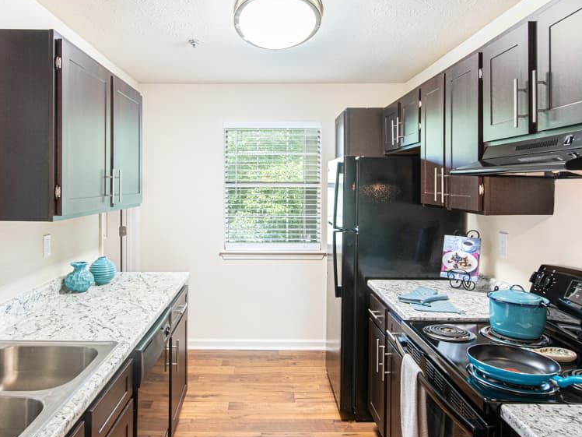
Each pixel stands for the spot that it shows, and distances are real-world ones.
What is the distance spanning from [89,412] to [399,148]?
2506 millimetres

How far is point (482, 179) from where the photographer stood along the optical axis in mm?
2099

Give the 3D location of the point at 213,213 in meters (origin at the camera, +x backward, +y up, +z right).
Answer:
(-3.97, 0.05, -0.72)

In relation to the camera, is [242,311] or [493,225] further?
[242,311]

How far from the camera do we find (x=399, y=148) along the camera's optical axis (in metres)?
3.06

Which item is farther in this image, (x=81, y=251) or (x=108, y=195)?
(x=81, y=251)

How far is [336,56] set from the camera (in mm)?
3181

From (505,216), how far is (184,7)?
2.18 meters

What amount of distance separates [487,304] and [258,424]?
157cm

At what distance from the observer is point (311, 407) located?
2.96m

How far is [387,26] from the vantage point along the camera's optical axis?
2.62 meters

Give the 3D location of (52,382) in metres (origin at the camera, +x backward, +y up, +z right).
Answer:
(-1.56, -0.61, -0.88)

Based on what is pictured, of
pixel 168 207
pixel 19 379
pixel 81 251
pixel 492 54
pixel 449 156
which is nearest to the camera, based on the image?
pixel 19 379

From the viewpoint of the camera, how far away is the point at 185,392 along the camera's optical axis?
296 cm

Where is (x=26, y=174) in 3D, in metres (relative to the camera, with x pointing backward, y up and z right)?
(-1.69, 0.17, -1.05)

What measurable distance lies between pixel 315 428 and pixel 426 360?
1315mm

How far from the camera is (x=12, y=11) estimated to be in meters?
2.04

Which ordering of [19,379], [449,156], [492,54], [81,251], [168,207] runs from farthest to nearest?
[168,207], [81,251], [449,156], [492,54], [19,379]

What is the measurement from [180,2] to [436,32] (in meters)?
1.55

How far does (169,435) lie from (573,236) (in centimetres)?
231

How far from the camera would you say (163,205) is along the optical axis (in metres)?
3.95

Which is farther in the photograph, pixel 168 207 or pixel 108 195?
pixel 168 207

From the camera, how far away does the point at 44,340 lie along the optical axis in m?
1.64
